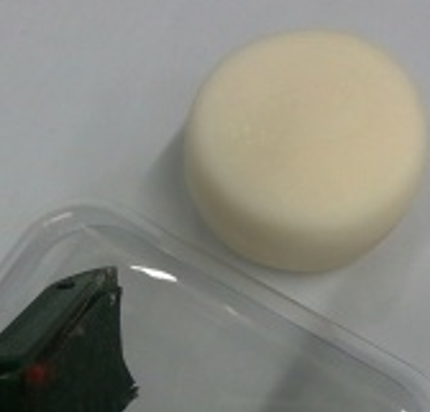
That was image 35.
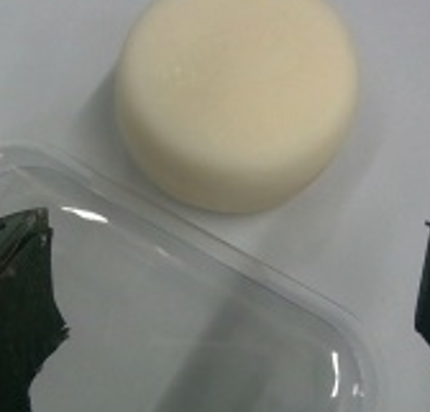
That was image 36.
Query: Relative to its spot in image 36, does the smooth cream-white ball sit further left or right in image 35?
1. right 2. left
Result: 1
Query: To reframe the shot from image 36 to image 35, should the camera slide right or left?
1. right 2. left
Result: 2
